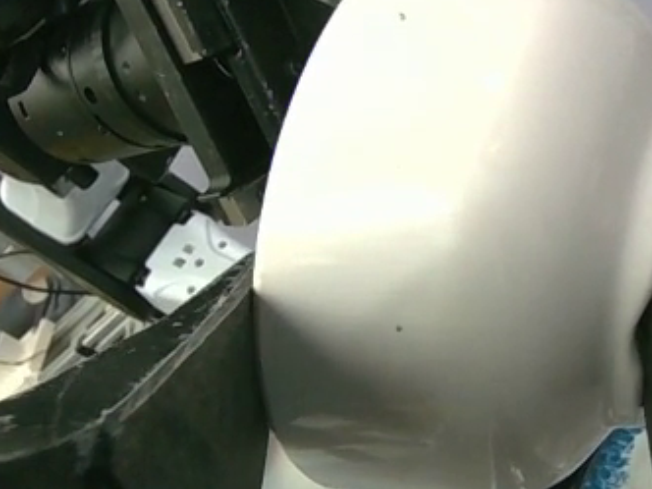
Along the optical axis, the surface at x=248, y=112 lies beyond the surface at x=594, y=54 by 0.125 meters.
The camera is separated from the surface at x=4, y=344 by 1.395 meters.
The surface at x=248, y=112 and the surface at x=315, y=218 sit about 0.131 meters from each other.
